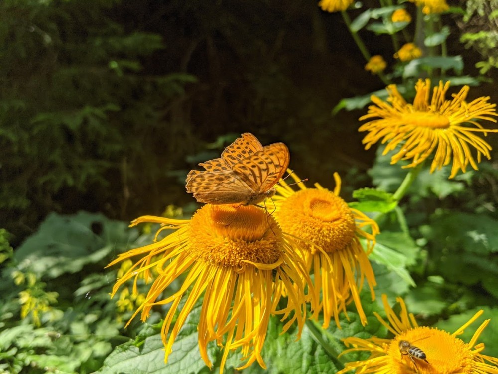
Based on the photo, the length of the yellow flower at (x=329, y=243) is estimated at 69 millimeters.
The green stem at (x=361, y=44) has a width of 5 millimeters.
Lengthwise, the flower center disc at (x=234, y=236) comes in at around 40 millimeters.
